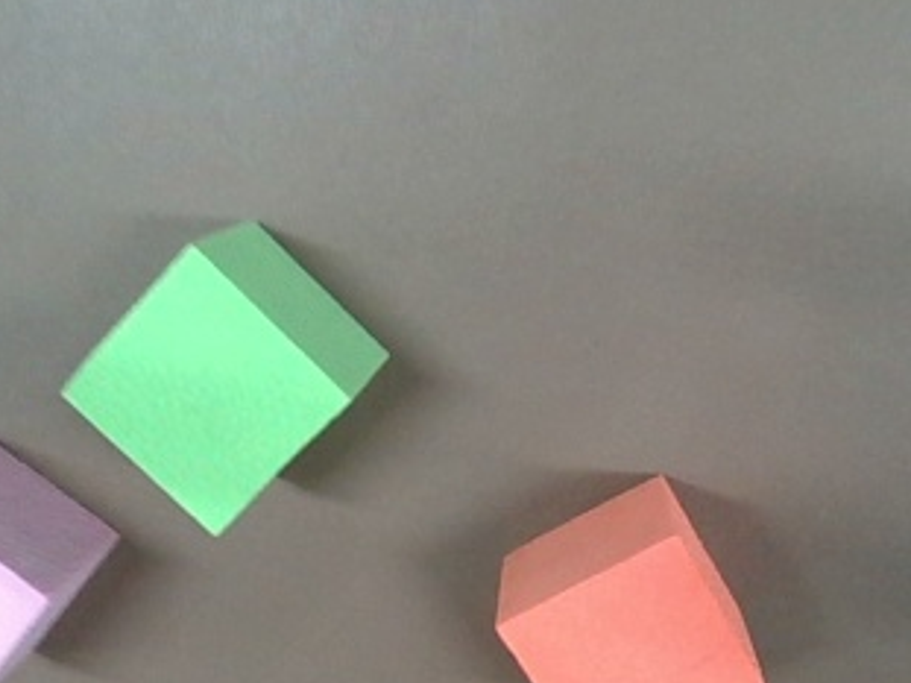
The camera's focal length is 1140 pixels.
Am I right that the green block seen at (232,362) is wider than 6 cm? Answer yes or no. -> Yes.
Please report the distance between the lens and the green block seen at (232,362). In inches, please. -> Roughly 12.5 in.
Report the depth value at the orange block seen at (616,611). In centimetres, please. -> Roughly 34.0 cm.
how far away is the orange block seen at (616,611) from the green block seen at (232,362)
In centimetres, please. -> Roughly 13.2 cm.
